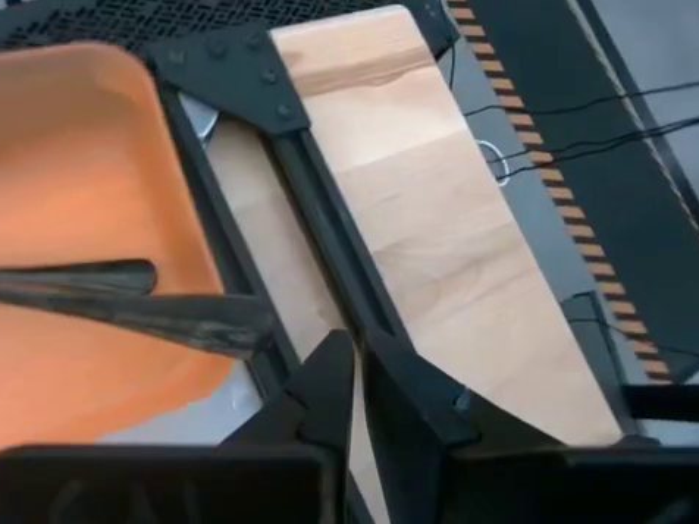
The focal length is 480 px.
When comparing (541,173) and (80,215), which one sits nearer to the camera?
(80,215)

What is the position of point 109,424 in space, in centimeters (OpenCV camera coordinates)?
(-10.0, 6.8, 18.9)

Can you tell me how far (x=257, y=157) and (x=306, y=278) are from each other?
0.224ft

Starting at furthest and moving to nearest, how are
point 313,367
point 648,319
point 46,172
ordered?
point 648,319
point 46,172
point 313,367

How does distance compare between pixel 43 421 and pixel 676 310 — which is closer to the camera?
pixel 43 421

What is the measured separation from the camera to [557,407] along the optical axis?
282 mm

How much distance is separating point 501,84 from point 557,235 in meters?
0.471

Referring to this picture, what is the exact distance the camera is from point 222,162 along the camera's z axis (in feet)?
0.781

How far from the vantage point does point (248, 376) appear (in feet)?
0.715

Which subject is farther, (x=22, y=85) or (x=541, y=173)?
(x=541, y=173)

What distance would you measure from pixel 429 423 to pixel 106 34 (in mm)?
583

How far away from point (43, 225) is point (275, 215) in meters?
0.107

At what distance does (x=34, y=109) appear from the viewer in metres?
0.180

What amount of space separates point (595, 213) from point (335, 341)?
1530 mm

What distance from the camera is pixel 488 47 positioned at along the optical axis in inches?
57.25

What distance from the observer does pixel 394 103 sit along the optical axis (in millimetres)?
290

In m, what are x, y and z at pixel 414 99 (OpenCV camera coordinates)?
(0.039, -0.100, 0.297)

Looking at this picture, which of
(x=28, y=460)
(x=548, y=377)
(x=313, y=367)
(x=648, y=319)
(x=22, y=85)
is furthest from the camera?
(x=648, y=319)

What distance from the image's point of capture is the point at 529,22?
1.546m

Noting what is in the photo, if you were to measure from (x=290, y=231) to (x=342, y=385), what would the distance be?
0.175 meters

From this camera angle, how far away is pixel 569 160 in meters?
1.454

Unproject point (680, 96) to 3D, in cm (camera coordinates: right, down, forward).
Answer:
(119.1, -60.0, 182.2)

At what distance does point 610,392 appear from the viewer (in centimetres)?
128.1
